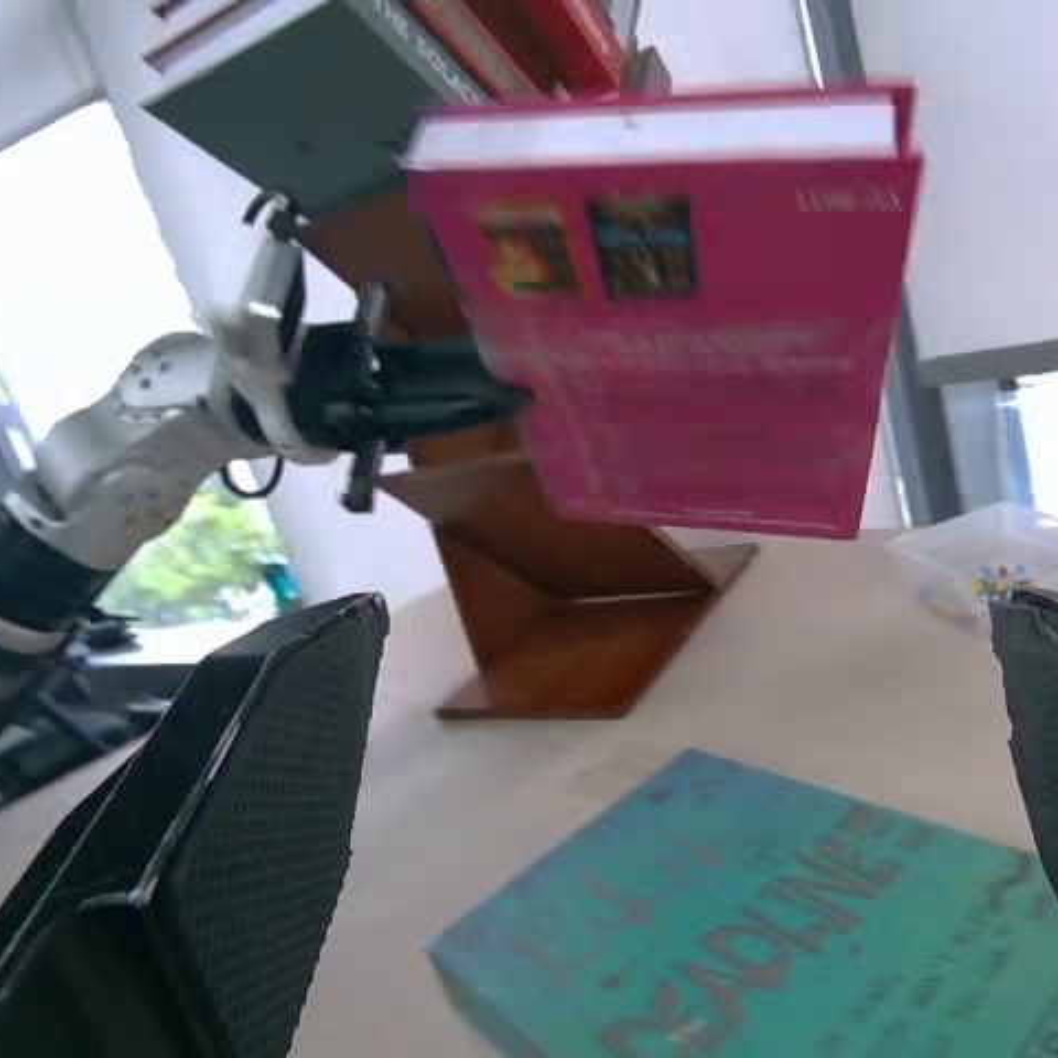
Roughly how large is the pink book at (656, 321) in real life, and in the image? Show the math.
True size ≈ 17.3 cm
Endpoints: (477, 331), (897, 309)
Apparent size = sqrt((897 - 477)^2 + (331 - 309)^2) = 421 px
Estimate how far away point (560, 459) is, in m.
0.443
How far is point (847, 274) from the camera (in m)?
0.305
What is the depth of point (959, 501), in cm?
95.5
